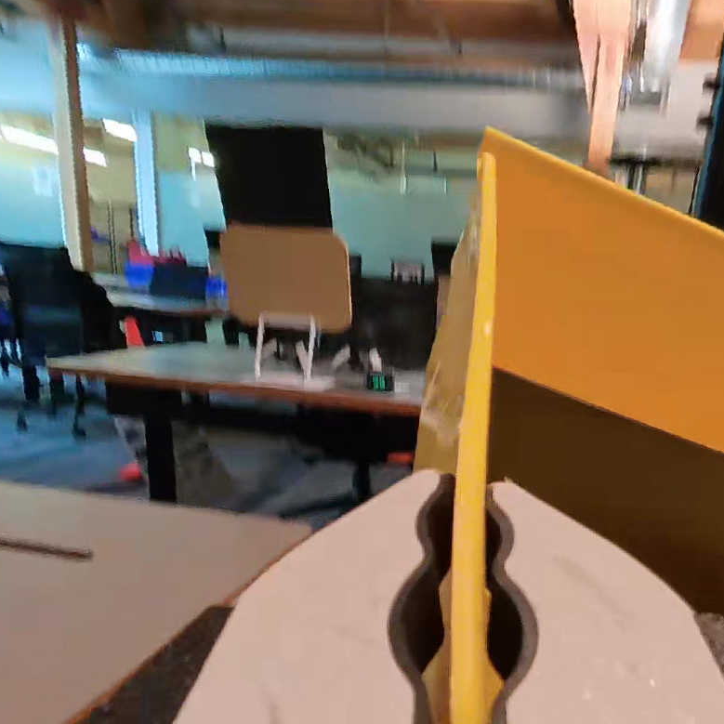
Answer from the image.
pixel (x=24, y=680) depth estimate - 0.48 meters
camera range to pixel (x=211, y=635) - 0.09 meters
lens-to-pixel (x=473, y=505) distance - 0.12 meters
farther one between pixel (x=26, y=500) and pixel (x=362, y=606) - pixel (x=26, y=500)
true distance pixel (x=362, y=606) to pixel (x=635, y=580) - 0.04 meters
